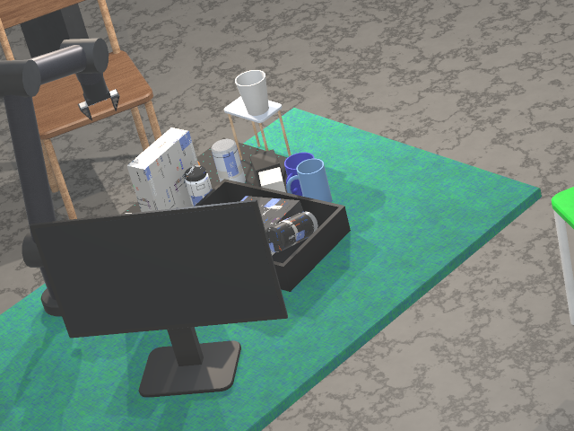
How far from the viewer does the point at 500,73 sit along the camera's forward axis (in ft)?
21.426

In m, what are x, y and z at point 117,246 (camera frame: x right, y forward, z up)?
(-0.367, 3.700, -0.067)

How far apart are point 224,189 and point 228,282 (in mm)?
697

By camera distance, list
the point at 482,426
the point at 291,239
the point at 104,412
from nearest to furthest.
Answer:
the point at 104,412 → the point at 291,239 → the point at 482,426

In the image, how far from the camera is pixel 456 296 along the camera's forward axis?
544.2 centimetres

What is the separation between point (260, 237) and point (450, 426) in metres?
1.517

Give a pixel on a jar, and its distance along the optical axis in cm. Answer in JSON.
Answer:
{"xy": [291, 231], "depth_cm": 409.2}

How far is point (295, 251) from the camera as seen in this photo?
13.289 feet

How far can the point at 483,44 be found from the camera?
6.741 meters

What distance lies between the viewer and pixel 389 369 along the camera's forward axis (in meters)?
5.215

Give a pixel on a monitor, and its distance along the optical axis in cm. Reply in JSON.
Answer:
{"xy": [166, 285], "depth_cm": 374.4}

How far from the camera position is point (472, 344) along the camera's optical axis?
5231mm

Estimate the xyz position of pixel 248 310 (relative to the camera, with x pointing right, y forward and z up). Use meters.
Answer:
(-0.084, 3.756, -0.208)

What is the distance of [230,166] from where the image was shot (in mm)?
4435

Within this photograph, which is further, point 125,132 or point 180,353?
point 125,132

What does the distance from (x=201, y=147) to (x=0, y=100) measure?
113.4 centimetres

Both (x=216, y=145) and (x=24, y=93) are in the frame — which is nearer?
(x=24, y=93)

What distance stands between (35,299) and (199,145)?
2.373m

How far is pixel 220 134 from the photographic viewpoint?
259.83 inches
